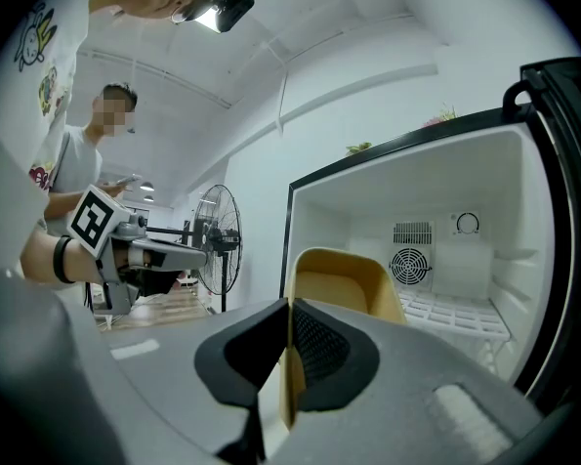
Need depth of the container near x=352, y=282 from the camera. Reply in plain English.
Answer: 5.9 inches.
Which sits further from the lens, point x=400, y=268 or point x=291, y=118? Reply in plain English.
Answer: The farther one is point x=291, y=118.
How much depth separates point x=366, y=296 from point x=398, y=239? Reply in plain English.
Answer: 6.1 inches behind.
How far away from the viewer does point x=311, y=240 sit? Reply in plain English.
Answer: The depth is 13.6 inches.
Please report the distance between the lens and point x=404, y=208. Reply in plain English.
Answer: Maybe 11.3 inches.
camera to point x=202, y=164 distance pls
Reply in plain English.
Answer: Approximately 96.4 inches.
Estimate the distance that separates point x=404, y=208 and point x=202, y=164. Reply in plain English.
Answer: I'd say 125.1 inches.
